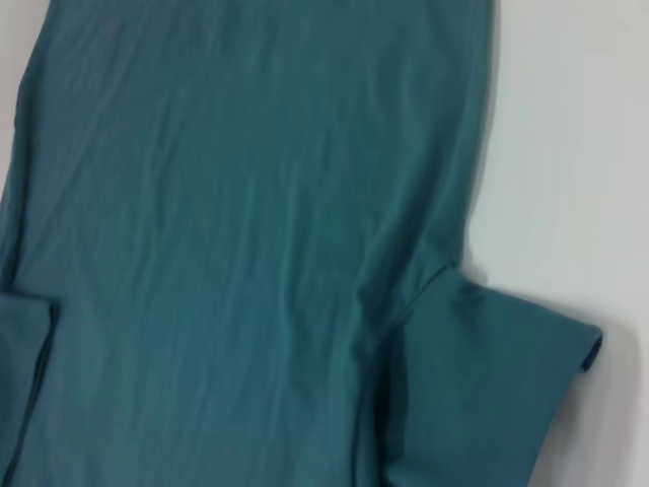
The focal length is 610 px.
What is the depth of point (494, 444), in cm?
25.6
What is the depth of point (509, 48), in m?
0.330
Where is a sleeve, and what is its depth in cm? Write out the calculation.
Position in the image: (483, 362)
Endpoints: (385, 362), (547, 428)
Apparent size = √((547 - 385)² + (428 - 362)²) = 175 px
Physical size ≈ 8.3 cm
Depth = focal length × physical size / apparent size = 610 × 8.3 / 175 = 28.9 cm
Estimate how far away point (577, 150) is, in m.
0.286
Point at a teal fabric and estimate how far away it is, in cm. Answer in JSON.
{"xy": [237, 304], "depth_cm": 37.3}
